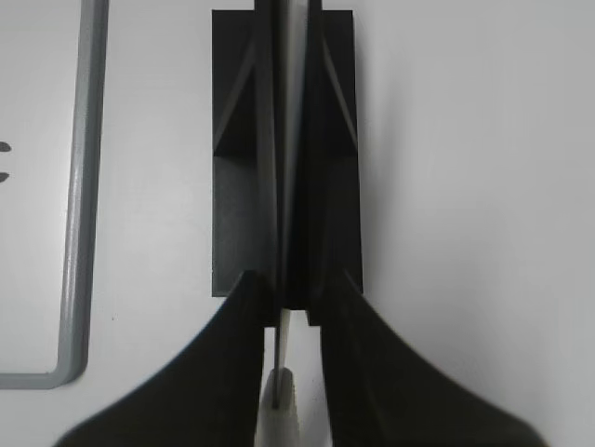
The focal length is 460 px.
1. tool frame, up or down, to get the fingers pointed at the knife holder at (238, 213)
down
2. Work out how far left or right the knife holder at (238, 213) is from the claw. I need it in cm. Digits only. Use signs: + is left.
+2.6
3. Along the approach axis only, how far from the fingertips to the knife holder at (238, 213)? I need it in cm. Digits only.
10.5
